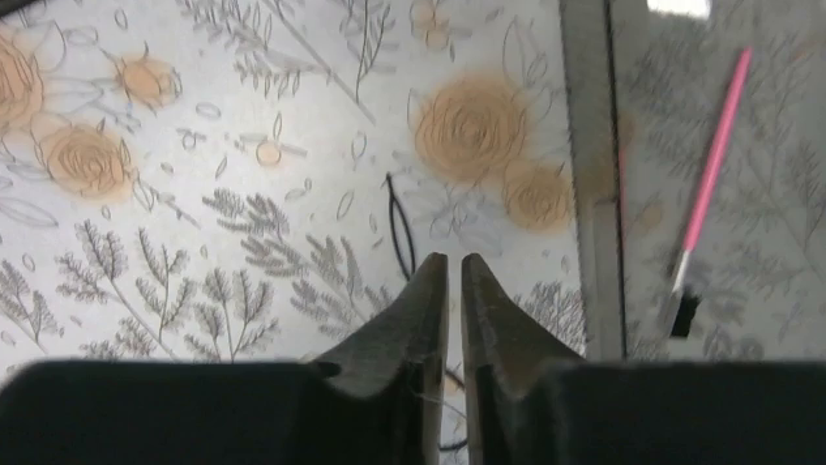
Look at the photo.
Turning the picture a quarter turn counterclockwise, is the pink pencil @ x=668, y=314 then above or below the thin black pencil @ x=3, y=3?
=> Above.
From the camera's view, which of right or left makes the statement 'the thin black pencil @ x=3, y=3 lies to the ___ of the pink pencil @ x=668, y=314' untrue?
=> Right.
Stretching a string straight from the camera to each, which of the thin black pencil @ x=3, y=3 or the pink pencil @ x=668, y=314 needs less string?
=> The thin black pencil.
